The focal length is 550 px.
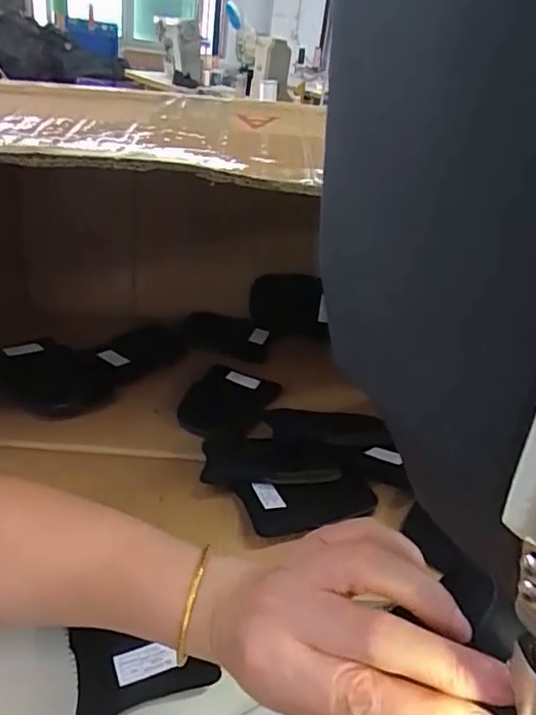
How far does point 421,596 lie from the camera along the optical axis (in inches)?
8.16

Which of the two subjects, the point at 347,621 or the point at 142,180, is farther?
the point at 142,180

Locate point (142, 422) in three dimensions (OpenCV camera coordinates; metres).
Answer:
(-0.135, 0.070, 0.594)

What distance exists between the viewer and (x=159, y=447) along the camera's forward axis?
1.840ft

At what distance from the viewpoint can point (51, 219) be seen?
0.771m

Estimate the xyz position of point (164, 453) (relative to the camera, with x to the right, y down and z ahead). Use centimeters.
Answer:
(-10.4, 9.7, 55.6)

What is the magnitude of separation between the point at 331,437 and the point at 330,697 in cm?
36.9

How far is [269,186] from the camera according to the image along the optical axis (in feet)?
0.958

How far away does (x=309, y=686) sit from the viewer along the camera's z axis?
0.665 feet

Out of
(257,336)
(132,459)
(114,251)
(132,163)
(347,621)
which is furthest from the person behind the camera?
(114,251)

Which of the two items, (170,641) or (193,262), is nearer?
(170,641)

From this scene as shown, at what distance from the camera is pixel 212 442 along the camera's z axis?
56.9cm

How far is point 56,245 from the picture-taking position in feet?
2.670

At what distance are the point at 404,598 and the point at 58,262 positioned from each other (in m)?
0.776

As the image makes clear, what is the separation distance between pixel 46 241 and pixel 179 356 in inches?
11.34

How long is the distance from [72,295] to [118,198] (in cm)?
24.9

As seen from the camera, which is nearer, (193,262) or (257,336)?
(257,336)

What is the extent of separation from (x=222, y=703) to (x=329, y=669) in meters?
0.205

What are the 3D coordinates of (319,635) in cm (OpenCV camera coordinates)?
(1.9, 10.6, 20.9)

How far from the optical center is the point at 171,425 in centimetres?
59.0

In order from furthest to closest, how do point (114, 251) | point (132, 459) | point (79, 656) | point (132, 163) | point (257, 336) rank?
point (114, 251), point (257, 336), point (132, 459), point (79, 656), point (132, 163)

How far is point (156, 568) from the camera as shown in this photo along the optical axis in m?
0.312

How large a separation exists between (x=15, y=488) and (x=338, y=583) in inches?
8.50
